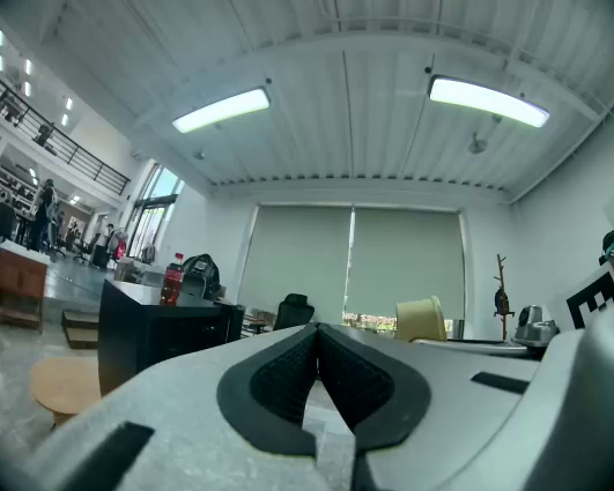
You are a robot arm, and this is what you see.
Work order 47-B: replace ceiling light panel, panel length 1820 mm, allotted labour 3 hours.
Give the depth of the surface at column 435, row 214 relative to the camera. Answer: about 7.4 ft
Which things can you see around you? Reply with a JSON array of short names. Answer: ["bottle", "black cabinet", "backpack", "office chair", "window blinds", "ceiling lights", "coat stand", "wooden stool", "railing", "people"]
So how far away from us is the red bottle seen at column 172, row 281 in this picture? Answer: about 1.5 ft
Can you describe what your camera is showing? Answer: A wide-angle view from a gripper with dark fingers shows a bright white room with two ceiling lights, lowered blinds, a black cabinet with a bottle and a backpack by it, and people in a larger hall to the left.
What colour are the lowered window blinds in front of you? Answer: Grey-green
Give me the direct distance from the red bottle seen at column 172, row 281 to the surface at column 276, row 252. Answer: about 7.3 ft
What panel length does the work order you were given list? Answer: 1820 mm
